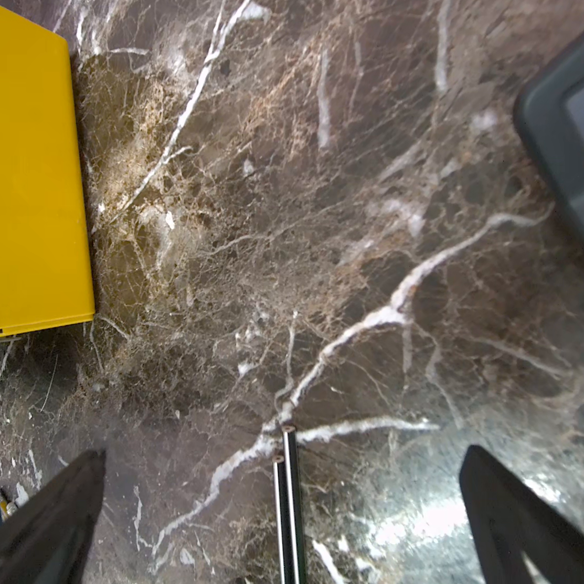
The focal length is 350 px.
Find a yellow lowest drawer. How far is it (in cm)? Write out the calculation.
Position in the image: (28, 250)
Edge pixels: (6, 9), (36, 329)
Span in the image = √((36 - 6)² + (329 - 9)²) = 321 px
Actual span ≈ 20.6 cm
Distance = focal length × actual span / span in the image = 350 × 20.6 / 321 = 22.5 cm
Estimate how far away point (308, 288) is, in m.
0.178
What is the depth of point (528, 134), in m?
0.096
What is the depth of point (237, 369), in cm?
20.5
